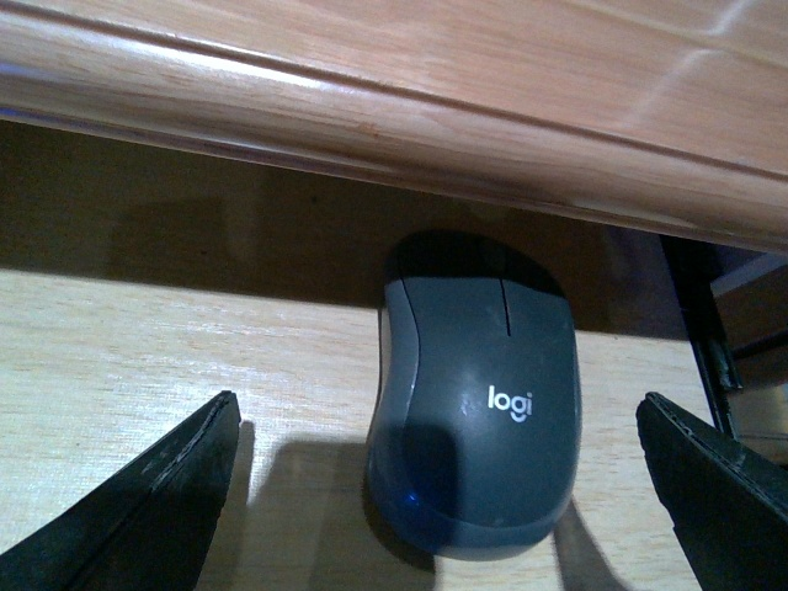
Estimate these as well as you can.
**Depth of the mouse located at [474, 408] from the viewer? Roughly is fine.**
11 cm

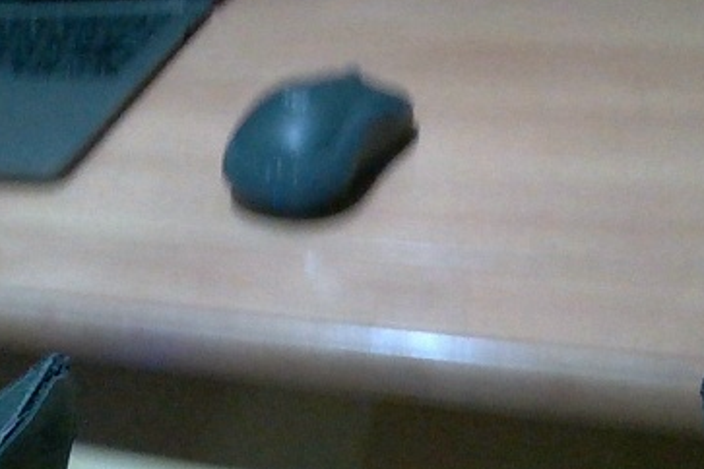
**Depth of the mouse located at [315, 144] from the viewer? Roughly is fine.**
29 cm

